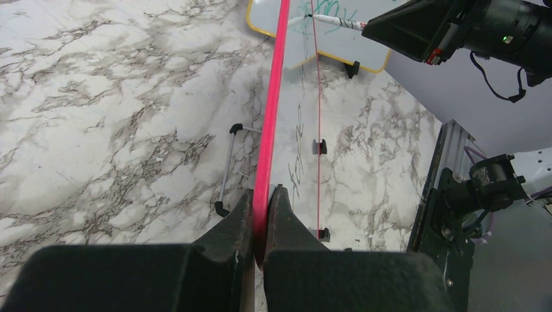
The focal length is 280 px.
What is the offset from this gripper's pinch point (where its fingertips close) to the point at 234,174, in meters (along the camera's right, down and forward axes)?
(-0.058, 0.003, 0.262)

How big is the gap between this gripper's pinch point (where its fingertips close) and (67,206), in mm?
273

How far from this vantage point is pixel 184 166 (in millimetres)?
384

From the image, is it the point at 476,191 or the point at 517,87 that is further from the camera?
the point at 517,87

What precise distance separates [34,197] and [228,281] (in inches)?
13.74

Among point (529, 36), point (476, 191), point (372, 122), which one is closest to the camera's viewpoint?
point (529, 36)

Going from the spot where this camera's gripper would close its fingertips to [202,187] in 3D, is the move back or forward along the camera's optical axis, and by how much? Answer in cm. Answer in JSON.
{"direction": "forward", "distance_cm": 23.2}

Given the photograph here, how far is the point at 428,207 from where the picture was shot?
568 millimetres

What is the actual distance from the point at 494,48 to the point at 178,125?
15.68 inches

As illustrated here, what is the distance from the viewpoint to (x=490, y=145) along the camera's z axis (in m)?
0.803

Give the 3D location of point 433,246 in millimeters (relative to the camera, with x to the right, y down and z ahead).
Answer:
(290, 163, 525)

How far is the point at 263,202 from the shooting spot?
0.117m

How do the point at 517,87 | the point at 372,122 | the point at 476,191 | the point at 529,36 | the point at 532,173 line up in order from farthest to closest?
the point at 517,87, the point at 372,122, the point at 476,191, the point at 532,173, the point at 529,36

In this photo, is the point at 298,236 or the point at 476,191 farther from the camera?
the point at 476,191

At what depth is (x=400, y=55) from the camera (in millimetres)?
785

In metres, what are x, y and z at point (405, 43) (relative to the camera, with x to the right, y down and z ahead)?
(0.151, -0.138, 0.333)

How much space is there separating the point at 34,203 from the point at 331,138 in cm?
44.9

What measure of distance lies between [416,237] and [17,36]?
0.692m

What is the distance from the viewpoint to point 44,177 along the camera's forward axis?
30.6cm

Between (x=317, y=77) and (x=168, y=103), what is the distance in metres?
0.334

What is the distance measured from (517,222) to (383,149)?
431mm

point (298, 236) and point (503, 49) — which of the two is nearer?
point (298, 236)

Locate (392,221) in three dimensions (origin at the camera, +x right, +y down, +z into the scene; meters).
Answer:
(0.211, 0.116, 0.519)

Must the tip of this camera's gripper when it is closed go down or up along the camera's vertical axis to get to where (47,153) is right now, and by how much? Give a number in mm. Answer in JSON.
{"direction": "up", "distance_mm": 25}

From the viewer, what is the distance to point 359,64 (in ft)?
2.150

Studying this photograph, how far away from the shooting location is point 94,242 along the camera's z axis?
11.81 inches

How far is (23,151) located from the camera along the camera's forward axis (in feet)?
1.009
